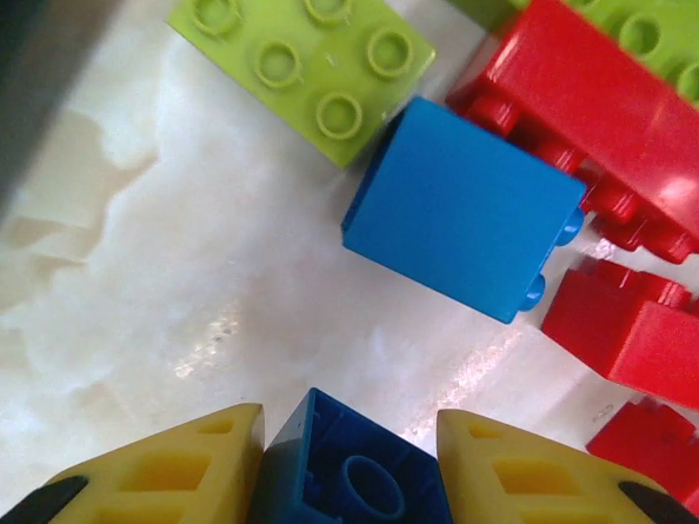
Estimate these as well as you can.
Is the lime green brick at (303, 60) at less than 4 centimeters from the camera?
no
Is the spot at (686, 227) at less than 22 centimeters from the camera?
yes
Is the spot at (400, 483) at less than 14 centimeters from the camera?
yes
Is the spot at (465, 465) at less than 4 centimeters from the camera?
no
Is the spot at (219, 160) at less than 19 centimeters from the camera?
yes
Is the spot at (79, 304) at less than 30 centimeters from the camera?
yes
